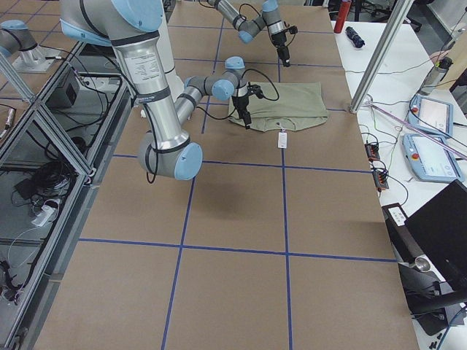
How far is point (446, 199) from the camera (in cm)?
82.4
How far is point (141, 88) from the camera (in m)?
0.69
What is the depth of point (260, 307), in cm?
90.3
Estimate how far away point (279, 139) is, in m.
1.32
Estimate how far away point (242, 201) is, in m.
1.13
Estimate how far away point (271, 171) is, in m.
1.22
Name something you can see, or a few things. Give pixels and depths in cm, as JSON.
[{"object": "red cylinder bottle", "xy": [344, 11], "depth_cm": 197.9}, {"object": "dark blue folded umbrella", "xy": [352, 33], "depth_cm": 204.3}, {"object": "aluminium frame post", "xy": [400, 13], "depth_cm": 102.3}, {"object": "black laptop computer", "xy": [435, 229], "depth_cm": 88.3}, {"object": "black monitor stand", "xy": [427, 298], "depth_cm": 97.3}, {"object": "grey water bottle", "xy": [441, 66], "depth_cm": 155.1}]
